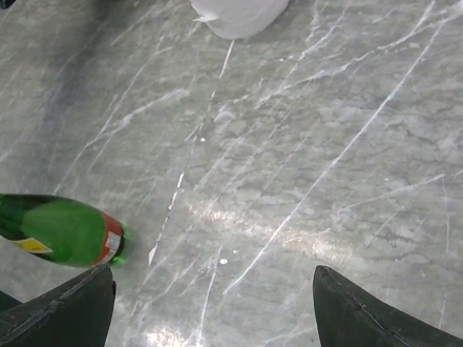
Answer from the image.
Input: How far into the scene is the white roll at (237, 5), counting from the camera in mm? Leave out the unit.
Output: 431
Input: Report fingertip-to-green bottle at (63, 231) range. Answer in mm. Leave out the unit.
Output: 288
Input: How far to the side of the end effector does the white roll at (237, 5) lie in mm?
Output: right by 14
